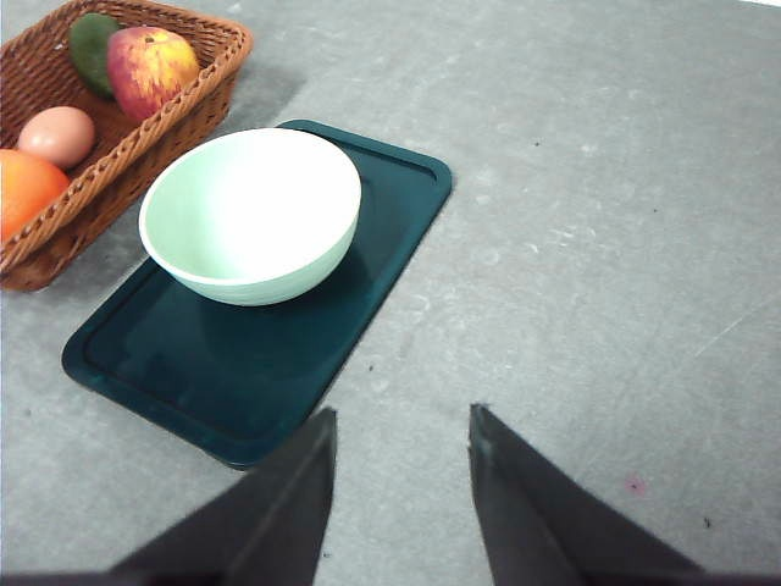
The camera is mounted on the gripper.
- What does the bowl measure across? Roughly is fine.
- I'd put it at 0.13 m.
- Give an estimate of the distance between the tray @ x=245, y=368 and the egg @ x=56, y=136. Roughly is fine.
- They're about 0.24 m apart.
- The tray or the egg: which one is nearer the camera?
- The tray, it seems.
